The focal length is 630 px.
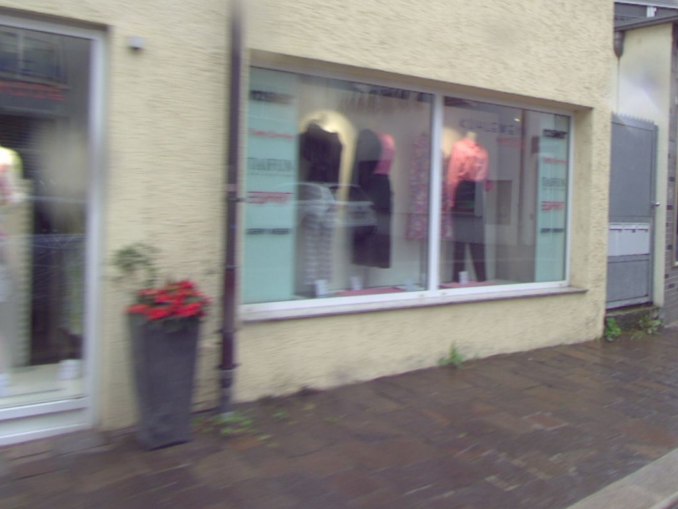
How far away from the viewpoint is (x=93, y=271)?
3.92 m

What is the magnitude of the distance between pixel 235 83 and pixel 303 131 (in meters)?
1.50

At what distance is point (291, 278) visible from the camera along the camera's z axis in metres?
5.52

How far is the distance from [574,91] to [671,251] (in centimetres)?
251

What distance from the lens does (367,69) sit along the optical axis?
4881 millimetres

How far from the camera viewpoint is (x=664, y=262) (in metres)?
7.11

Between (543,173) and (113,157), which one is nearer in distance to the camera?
(113,157)

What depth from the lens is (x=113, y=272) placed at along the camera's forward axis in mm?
3947

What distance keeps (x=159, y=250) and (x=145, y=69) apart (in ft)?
3.56

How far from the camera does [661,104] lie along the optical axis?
704cm

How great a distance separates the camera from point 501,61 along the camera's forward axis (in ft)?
17.8

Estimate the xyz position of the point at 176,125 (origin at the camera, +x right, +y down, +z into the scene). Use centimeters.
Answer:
(-103, -80, 408)

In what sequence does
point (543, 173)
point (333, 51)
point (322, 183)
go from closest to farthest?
point (333, 51) → point (322, 183) → point (543, 173)

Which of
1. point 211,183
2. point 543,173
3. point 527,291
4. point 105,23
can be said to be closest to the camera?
point 105,23

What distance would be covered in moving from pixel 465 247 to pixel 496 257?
32.6 inches

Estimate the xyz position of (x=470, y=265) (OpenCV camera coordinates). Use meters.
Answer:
(1.40, 0.11, 6.62)

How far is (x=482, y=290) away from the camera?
18.8ft

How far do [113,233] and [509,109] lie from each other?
15.3ft

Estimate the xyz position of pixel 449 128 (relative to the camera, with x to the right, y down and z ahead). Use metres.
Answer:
(1.13, -1.24, 6.34)

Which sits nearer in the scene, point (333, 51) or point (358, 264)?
point (333, 51)

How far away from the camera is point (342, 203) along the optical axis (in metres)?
5.75

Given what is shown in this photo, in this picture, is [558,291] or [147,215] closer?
[147,215]

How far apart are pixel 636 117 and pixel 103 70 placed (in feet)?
18.2
